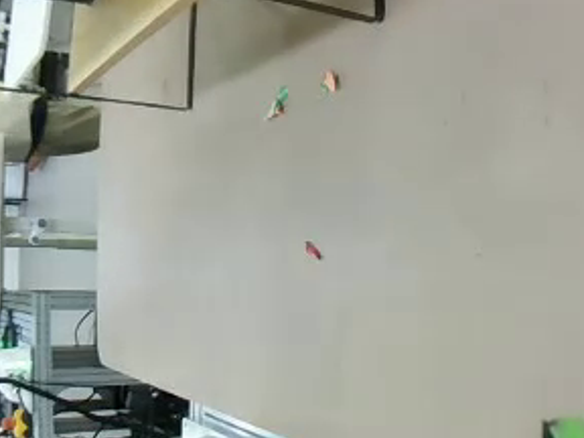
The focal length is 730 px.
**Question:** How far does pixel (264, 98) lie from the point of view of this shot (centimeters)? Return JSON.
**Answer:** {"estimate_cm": 76.7}

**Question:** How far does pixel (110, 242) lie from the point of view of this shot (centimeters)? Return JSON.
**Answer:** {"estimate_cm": 120.2}

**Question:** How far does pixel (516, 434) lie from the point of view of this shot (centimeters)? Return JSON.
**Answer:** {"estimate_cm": 45.4}

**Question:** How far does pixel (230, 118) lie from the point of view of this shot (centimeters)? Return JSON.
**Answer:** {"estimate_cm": 83.4}

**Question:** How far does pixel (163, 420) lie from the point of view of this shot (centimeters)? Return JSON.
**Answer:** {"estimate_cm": 288.2}

